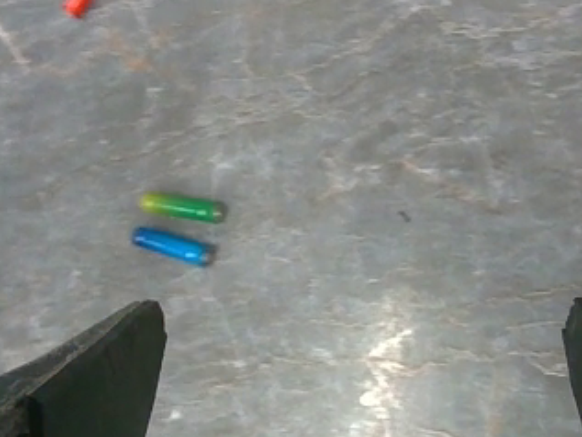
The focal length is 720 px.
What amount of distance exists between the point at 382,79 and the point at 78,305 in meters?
0.20

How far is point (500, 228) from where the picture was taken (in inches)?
11.45

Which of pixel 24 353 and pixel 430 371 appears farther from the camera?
pixel 24 353

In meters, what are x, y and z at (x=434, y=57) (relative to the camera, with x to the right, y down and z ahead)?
(0.064, -0.072, 0.317)

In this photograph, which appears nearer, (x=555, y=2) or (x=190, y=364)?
(x=555, y=2)

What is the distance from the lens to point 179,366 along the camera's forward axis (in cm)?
35.0

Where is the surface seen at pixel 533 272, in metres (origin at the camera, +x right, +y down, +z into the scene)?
(0.098, 0.022, 0.282)

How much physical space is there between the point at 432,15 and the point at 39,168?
231 millimetres

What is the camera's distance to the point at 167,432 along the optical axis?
0.35 m

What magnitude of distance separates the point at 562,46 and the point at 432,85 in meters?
0.06

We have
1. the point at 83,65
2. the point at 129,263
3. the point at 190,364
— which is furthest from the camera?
the point at 83,65

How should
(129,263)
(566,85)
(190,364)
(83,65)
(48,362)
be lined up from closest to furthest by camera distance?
(48,362) < (566,85) < (190,364) < (129,263) < (83,65)

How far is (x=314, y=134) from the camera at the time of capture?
33.8 centimetres

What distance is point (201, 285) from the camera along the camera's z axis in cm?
35.2

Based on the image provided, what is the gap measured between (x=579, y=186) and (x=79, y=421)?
0.23m

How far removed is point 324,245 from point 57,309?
0.508 ft

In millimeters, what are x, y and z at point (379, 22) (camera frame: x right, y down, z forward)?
(41, -91, 333)

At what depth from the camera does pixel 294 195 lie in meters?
0.34

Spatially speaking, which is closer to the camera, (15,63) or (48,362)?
(48,362)

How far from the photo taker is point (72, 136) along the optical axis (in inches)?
15.99

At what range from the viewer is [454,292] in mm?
295

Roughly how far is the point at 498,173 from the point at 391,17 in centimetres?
9.1

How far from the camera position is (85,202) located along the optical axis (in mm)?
394
